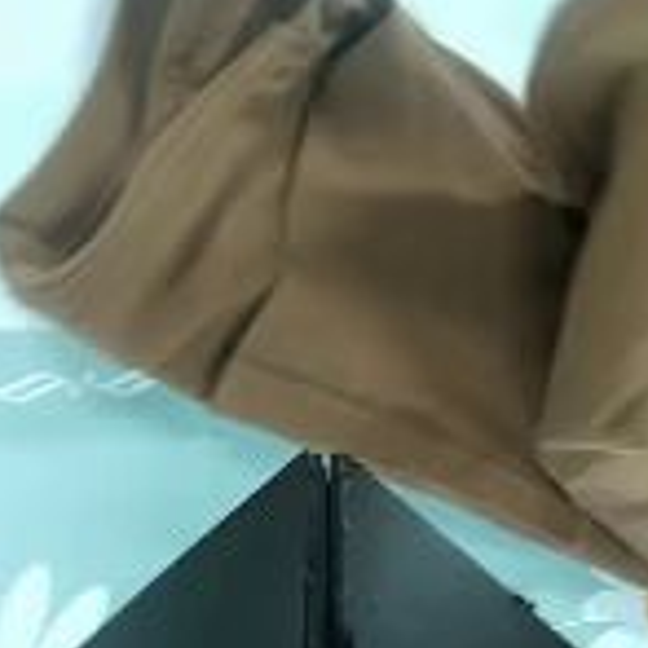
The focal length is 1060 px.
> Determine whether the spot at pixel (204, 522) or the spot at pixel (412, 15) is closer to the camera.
spot at pixel (204, 522)
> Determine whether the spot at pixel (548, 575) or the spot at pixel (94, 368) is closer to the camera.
spot at pixel (94, 368)
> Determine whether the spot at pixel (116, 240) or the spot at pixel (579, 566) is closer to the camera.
spot at pixel (116, 240)
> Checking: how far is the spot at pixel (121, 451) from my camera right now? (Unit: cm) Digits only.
35.2
